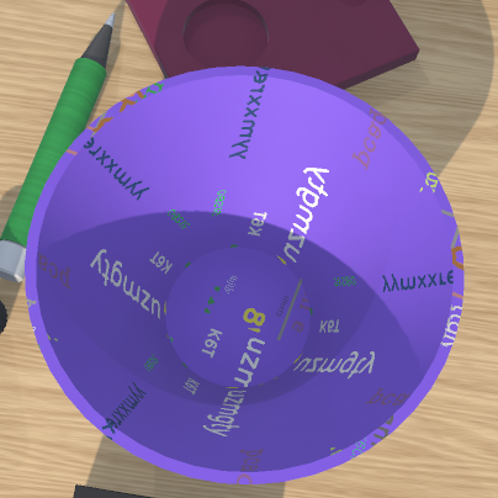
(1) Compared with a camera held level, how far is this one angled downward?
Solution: 70 degrees
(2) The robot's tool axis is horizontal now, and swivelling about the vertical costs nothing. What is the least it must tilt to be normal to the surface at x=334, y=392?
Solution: 28 degrees
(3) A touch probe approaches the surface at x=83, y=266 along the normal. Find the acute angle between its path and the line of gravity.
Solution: 62 degrees
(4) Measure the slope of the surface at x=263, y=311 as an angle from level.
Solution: 0 degrees
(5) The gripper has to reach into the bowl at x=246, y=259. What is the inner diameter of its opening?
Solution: 0.14 m
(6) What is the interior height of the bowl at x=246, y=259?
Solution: 0.08 m
